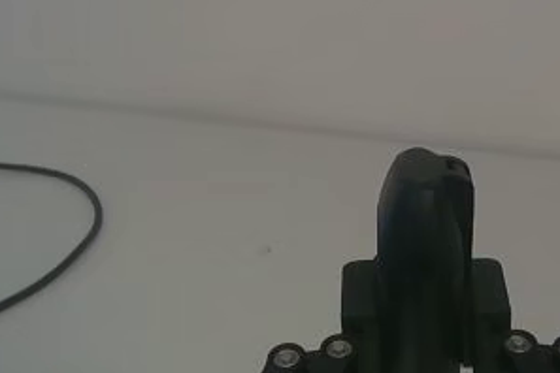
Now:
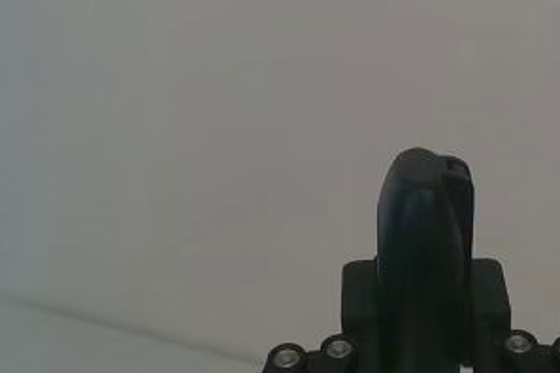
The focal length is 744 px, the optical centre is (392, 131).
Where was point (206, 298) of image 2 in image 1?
[43, 35]
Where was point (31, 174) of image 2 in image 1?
out of view
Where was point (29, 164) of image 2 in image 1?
out of view
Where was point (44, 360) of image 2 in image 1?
out of view
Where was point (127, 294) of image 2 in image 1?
out of view
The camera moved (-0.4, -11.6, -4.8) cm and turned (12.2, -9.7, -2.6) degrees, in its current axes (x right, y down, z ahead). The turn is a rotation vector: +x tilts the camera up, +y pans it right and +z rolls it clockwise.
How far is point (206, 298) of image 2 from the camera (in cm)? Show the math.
Same point in image 1: (43, 35)
Lens distortion: small
Corrected for the turn = (43, 35) rotated by (-12.2, 9.7, 2.6) degrees = (189, 183)
Disparity in y = 183 − 298 = -115 px
Pixels from centre = 183 − 131 = 52 px
Depth = (focal length × move down − pixels from centre × move ahead) ÷ disparity = (744 × (-11.6) − 52 × (-4.8)) ÷ (-115) = (-8630.4 − (-249.6)) ÷ (-115) = -8380.8 ÷ (-115) = 72.9 cm
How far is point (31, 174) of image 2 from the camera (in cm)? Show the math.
Same point in image 1: out of view, so can't triangulate
Estimated depth ≈ 76.1 cm
